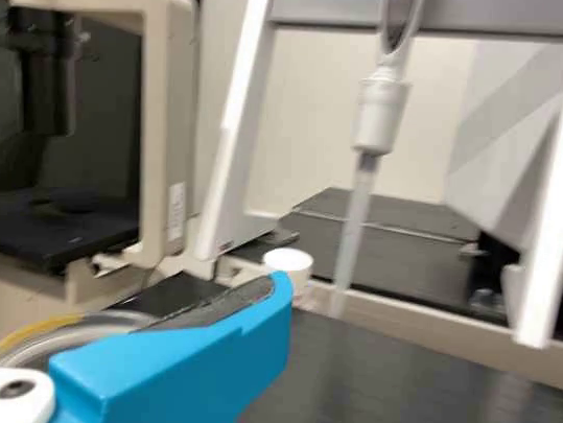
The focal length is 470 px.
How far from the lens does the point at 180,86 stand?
41.1 centimetres

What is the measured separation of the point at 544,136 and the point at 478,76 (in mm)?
237

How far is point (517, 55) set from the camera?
1.658 feet

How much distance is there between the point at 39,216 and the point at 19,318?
0.108 meters

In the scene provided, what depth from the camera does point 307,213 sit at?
767mm

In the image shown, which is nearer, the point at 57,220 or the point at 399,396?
the point at 399,396

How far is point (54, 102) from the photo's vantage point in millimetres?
446

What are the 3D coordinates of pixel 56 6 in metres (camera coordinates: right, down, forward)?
(-0.190, -0.173, 0.404)

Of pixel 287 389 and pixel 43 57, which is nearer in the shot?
pixel 287 389

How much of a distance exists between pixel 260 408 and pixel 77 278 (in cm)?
27.2

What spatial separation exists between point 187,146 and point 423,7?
0.778ft

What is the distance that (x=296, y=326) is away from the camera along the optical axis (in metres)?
0.352

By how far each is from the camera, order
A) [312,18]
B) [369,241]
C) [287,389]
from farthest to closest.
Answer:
[369,241] > [312,18] > [287,389]

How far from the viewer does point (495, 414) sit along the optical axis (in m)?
0.268

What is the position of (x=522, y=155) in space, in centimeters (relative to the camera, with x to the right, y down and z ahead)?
(23.4, -5.5, 45.9)

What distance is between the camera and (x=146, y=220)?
0.440 meters

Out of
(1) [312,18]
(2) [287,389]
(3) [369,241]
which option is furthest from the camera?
(3) [369,241]

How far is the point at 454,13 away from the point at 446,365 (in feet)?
0.896

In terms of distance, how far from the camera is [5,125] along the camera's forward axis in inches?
32.70

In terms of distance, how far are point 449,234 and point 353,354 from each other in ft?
1.418

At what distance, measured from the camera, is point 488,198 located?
527 mm

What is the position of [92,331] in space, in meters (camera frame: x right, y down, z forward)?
(-0.123, 0.078, 0.307)

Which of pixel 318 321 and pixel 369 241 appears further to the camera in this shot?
pixel 369 241
